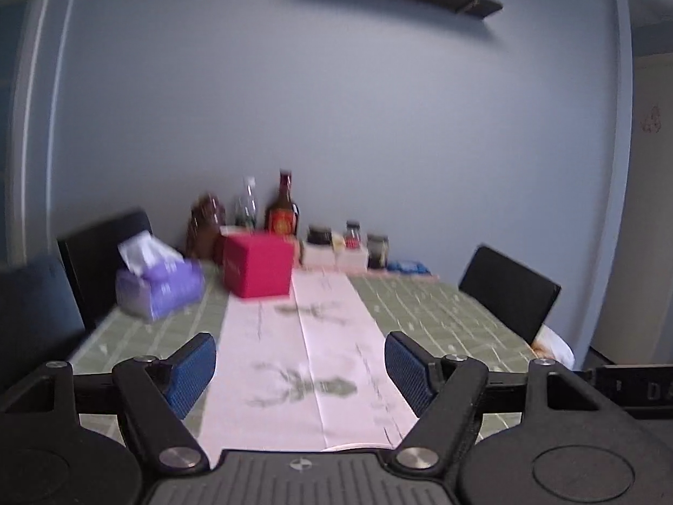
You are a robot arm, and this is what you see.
[INFO] width of the purple tissue pack in scene: 9 cm
[INFO] the purple tissue pack distance to camera: 69 cm
[INFO] measured depth of the red box: 82 cm
